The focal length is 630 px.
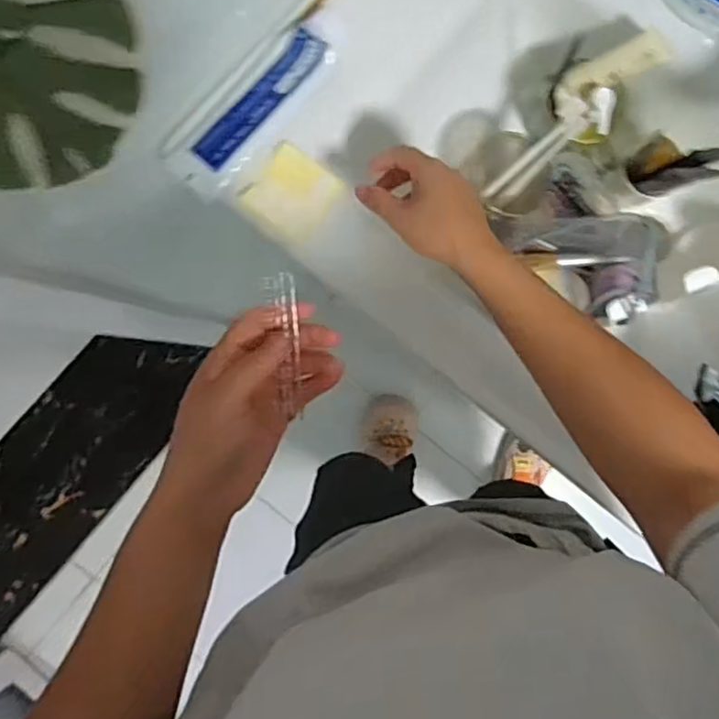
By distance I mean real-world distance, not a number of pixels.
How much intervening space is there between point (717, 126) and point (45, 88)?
57.9 cm

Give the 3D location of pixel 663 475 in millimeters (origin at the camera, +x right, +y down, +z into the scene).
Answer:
(173, 65, 337)

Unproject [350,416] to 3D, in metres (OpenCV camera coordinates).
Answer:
(-0.004, 0.105, 1.312)

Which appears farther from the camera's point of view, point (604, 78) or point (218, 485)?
point (604, 78)

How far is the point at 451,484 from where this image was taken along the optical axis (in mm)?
1323

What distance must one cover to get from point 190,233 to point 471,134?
1.272 feet

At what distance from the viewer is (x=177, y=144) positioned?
0.560 meters

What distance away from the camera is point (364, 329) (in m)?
1.287

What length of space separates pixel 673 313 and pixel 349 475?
21.45 inches

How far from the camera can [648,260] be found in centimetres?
55.2

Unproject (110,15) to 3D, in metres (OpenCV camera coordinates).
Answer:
(-0.137, -0.197, 0.372)

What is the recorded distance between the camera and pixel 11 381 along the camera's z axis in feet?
5.075

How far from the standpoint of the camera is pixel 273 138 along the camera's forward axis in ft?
1.771

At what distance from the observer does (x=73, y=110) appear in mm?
408

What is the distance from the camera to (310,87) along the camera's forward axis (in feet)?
1.751

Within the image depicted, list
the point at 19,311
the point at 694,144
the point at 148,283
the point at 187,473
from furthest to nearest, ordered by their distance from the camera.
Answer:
the point at 19,311, the point at 148,283, the point at 694,144, the point at 187,473

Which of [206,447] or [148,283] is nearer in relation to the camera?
[206,447]

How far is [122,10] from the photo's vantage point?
37.3cm

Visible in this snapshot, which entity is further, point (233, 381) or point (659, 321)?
point (659, 321)

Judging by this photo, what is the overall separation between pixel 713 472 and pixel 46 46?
431mm

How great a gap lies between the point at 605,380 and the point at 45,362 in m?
1.463

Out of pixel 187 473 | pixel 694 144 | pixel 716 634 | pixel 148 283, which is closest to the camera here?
pixel 716 634

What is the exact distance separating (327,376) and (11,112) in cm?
22.9
